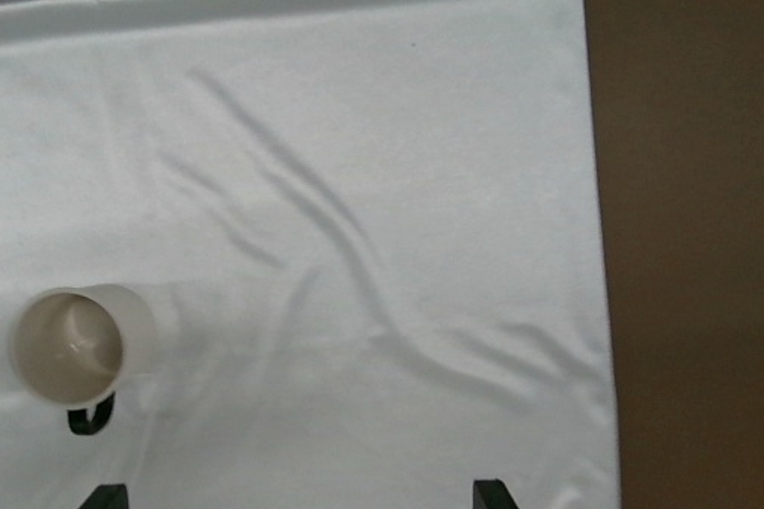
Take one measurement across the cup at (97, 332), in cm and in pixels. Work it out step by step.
Actual size ~ 11.1 cm
Edges: (37, 395), (135, 293)
Size in pixels = sqrt((135 - 37)**2 + (395 - 293)**2) = 141 px
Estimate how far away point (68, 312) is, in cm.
52.0
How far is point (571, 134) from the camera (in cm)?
50.8
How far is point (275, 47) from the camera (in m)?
0.507
